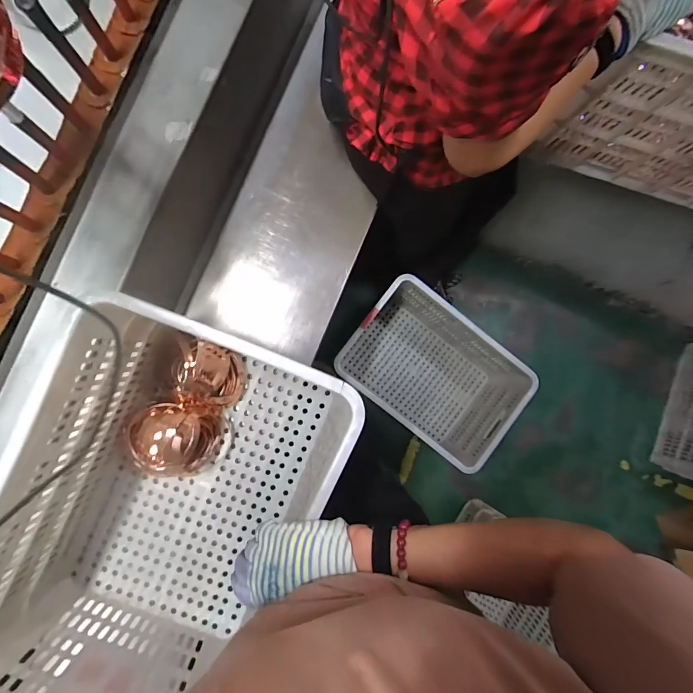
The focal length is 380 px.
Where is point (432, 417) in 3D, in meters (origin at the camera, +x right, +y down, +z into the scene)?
(0.284, 0.235, 1.270)

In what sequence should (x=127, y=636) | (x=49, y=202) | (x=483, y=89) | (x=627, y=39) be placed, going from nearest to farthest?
1. (x=483, y=89)
2. (x=627, y=39)
3. (x=49, y=202)
4. (x=127, y=636)

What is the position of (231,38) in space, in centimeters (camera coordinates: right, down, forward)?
(-16.3, -43.5, 54.3)

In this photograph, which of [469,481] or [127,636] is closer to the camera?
[127,636]

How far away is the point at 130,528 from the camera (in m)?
0.67

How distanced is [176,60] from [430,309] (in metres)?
0.82

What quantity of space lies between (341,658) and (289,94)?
82.0 centimetres

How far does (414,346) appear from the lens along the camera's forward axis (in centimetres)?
127.6

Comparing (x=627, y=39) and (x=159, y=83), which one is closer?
(x=627, y=39)

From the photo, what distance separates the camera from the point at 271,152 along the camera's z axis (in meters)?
0.70

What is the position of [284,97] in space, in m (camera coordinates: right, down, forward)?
(-0.114, -0.461, 0.713)

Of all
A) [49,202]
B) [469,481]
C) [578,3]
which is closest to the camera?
[578,3]

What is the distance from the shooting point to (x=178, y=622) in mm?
653

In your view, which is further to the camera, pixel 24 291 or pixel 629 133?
pixel 629 133

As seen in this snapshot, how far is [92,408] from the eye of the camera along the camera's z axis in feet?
1.71

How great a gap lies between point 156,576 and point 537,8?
2.819 ft

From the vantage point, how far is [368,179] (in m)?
0.67

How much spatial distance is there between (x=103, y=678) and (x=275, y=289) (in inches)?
24.79

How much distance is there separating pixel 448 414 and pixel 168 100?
1.09 m

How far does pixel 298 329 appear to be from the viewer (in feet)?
2.34

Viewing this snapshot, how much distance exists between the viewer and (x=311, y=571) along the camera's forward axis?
1.323 feet

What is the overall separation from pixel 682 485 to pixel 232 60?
1.62 meters

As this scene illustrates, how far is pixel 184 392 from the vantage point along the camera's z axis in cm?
63.1
